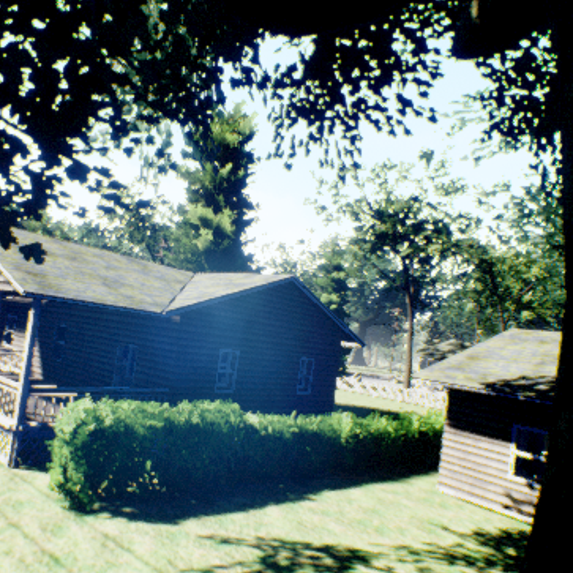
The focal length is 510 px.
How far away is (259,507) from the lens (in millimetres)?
12367

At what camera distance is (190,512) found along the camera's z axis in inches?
440

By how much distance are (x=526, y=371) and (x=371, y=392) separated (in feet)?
114

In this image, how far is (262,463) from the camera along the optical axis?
1423cm

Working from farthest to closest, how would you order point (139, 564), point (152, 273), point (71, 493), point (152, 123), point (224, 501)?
point (152, 273) → point (224, 501) → point (71, 493) → point (139, 564) → point (152, 123)

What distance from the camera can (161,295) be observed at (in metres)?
16.7

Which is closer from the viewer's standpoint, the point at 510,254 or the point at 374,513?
the point at 374,513

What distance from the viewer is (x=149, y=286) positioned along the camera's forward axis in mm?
17169

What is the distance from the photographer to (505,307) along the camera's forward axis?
71621 millimetres

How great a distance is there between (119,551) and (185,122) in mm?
8202

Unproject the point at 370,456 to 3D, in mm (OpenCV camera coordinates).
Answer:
(2822, 6034, 18233)

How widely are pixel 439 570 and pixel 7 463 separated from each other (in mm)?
10315

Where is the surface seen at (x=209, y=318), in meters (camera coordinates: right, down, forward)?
(-2.76, 1.11, 17.29)

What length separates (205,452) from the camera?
12.3m

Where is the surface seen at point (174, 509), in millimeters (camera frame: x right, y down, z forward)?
(-2606, 5114, 11175)

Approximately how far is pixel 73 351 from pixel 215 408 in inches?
350

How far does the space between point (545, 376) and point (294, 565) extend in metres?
10.00

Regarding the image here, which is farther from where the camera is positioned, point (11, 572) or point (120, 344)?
point (120, 344)

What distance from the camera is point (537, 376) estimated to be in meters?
15.9

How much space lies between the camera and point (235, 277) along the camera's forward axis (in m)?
21.1

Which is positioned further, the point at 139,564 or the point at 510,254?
the point at 510,254

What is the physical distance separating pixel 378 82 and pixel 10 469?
12408 mm

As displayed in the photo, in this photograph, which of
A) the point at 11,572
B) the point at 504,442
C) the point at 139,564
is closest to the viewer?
the point at 11,572
